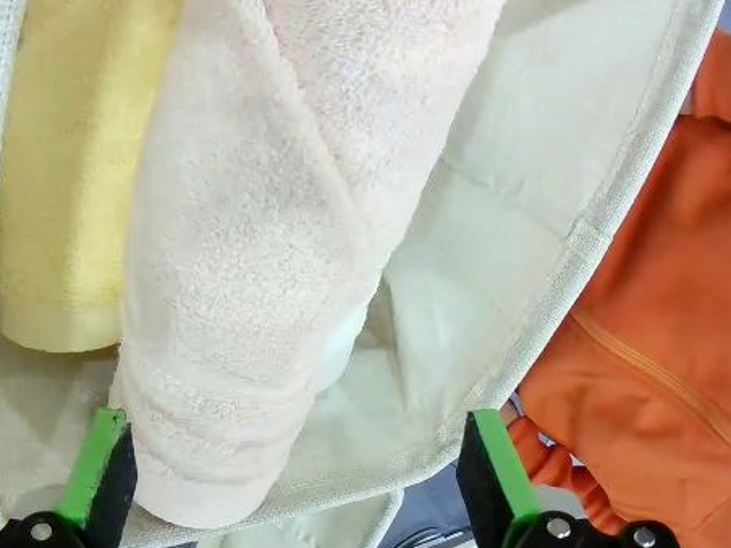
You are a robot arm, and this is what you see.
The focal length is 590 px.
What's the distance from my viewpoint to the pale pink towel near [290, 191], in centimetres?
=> 12.9 centimetres
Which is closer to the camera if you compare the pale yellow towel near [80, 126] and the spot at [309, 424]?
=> The pale yellow towel near [80, 126]
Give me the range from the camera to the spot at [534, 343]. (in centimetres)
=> 25.1 centimetres
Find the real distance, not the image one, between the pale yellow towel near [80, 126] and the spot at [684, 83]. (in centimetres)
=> 21.3 centimetres
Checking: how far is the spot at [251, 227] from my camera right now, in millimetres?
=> 134 millimetres
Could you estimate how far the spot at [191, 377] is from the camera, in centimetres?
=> 15.6 centimetres
